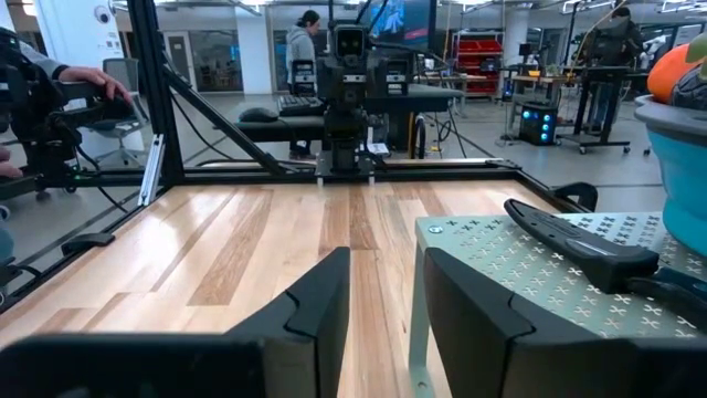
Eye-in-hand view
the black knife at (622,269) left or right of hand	Right
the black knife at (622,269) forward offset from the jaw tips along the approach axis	0.049 m
